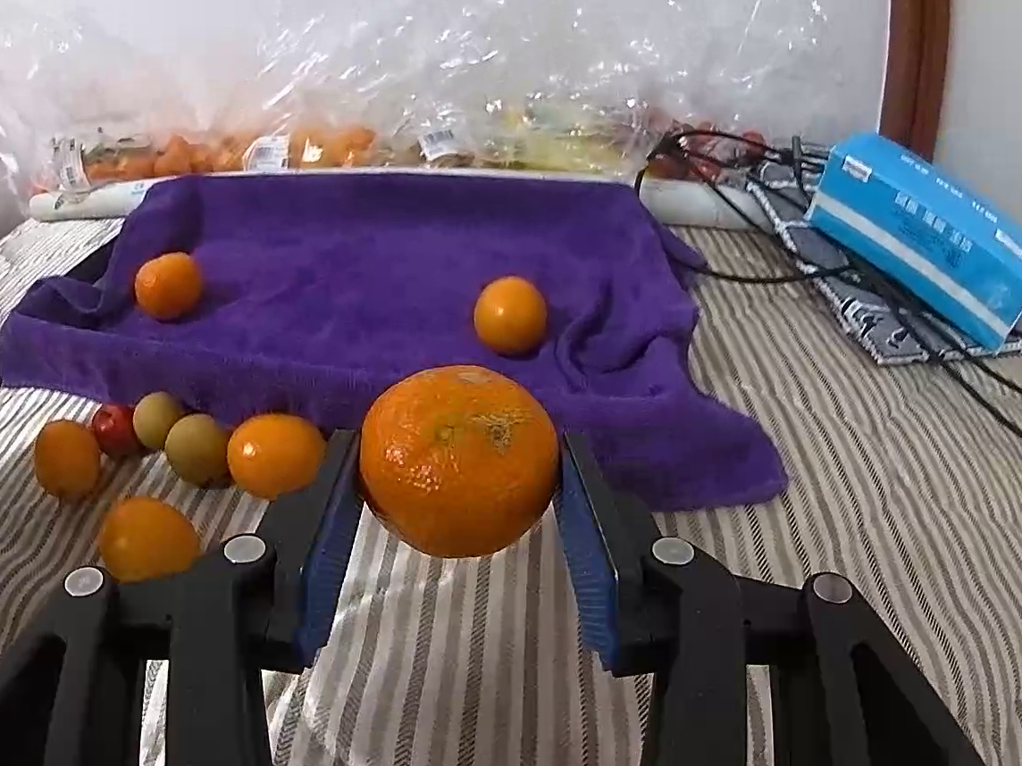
To approach the blue tissue pack from the side facing the round orange seen at <456, 445>, do I come in from the right or left, in the camera view?

Left.

Which direction would be a mistaken instruction for sliding from the blue tissue pack over to the round orange seen at <456, 445> in this image, right or left?

Right.

Turning the picture 90 degrees anticlockwise into portrait, which half would hold the small red fruit seen at <113, 429>, the top or bottom?

Bottom.

